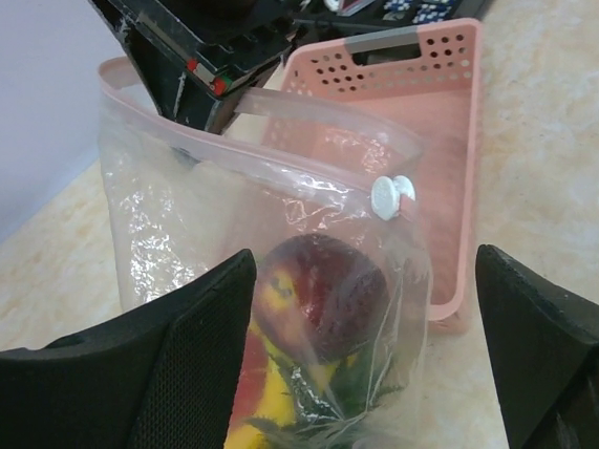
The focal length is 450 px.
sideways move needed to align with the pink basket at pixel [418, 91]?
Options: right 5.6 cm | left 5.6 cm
right 5.6 cm
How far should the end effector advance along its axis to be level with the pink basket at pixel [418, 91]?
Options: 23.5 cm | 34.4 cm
34.4 cm
